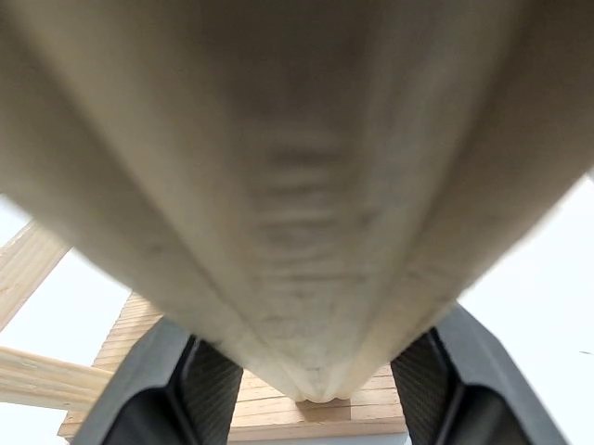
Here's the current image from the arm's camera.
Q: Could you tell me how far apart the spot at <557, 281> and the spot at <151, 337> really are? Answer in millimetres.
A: I get 261 millimetres.
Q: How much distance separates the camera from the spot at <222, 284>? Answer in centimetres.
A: 5.1 centimetres from the camera.
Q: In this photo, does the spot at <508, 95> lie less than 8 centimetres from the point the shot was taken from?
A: yes
